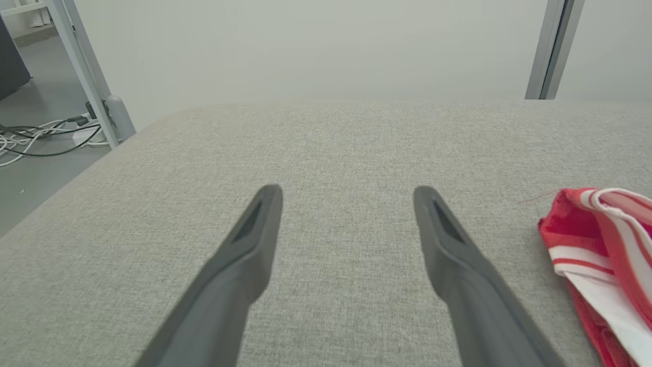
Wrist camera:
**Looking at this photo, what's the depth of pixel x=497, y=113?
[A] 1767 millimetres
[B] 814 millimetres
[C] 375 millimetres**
C

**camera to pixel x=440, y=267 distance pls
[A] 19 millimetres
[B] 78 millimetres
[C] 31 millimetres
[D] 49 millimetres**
B

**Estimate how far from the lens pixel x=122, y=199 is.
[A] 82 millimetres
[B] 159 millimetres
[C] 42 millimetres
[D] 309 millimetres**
D

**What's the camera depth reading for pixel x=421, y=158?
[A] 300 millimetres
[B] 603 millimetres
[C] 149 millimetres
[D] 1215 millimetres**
A

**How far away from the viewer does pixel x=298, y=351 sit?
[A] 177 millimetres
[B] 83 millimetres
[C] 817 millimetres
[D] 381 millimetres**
A

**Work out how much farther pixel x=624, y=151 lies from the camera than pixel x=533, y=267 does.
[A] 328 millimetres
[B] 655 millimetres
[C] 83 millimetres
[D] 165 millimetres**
C

